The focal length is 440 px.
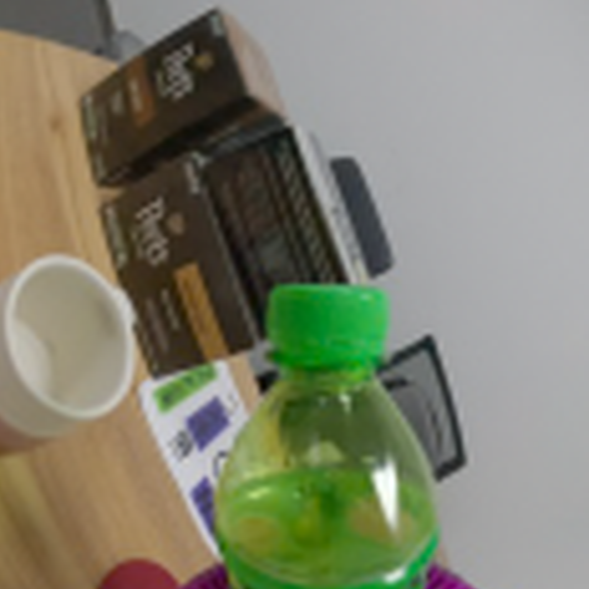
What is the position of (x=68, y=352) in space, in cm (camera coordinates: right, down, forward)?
(-12.6, 2.7, 22.3)

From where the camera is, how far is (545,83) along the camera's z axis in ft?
3.991

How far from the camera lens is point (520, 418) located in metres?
1.419

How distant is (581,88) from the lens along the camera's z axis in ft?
3.854

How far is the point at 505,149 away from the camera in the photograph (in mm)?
1307

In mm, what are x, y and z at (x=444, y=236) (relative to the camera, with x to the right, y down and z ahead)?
(491, -208, 1416)

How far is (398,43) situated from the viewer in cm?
134.4

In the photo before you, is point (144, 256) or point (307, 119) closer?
point (144, 256)

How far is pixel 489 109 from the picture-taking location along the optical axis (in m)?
1.297

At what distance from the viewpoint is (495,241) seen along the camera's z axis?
4.486 ft

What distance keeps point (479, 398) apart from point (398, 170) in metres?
0.848

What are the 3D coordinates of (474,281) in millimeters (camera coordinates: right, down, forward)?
(599, -60, 1407)

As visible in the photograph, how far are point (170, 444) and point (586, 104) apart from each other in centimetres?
161.0

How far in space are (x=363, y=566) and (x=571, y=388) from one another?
5.328 feet

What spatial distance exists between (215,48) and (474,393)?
1463mm

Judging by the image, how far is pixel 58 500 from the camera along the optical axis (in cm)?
20.8

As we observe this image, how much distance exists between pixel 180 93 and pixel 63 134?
0.104 metres

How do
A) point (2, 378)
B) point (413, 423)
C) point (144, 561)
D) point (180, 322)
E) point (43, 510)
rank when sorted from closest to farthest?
1. point (2, 378)
2. point (43, 510)
3. point (144, 561)
4. point (180, 322)
5. point (413, 423)

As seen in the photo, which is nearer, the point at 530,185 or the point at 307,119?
the point at 530,185

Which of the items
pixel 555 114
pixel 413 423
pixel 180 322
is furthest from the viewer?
pixel 555 114

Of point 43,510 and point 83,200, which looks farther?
point 83,200

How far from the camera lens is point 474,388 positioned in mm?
1457

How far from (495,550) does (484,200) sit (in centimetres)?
141.7
